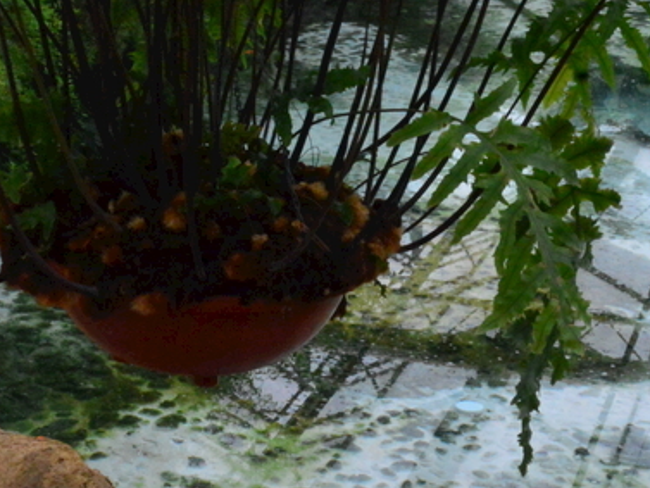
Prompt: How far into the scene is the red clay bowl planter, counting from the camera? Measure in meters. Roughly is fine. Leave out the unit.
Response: 2.0

